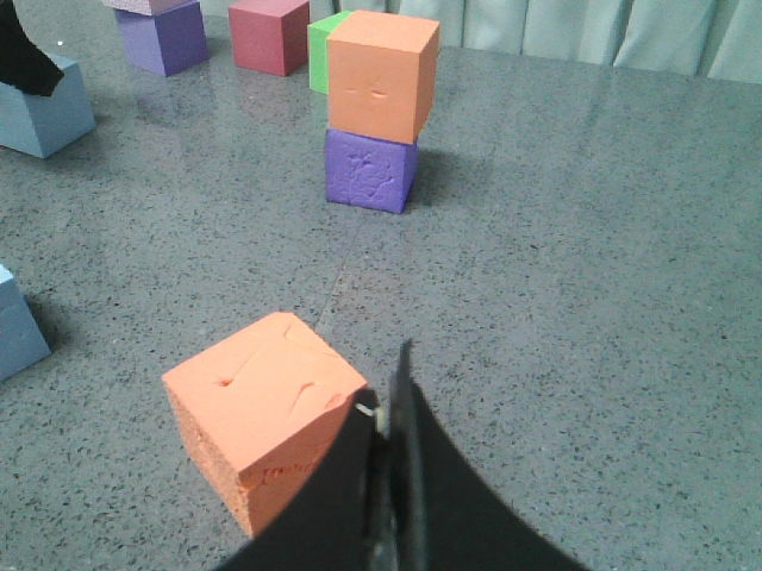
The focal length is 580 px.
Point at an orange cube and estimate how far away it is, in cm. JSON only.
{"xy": [382, 54], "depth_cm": 36.2}
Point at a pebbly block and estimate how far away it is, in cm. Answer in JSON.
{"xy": [369, 171], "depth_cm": 41.9}
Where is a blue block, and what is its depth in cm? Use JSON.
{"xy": [38, 125], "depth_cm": 46.5}
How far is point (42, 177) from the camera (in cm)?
45.6
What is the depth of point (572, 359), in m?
0.336
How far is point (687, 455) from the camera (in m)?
0.293
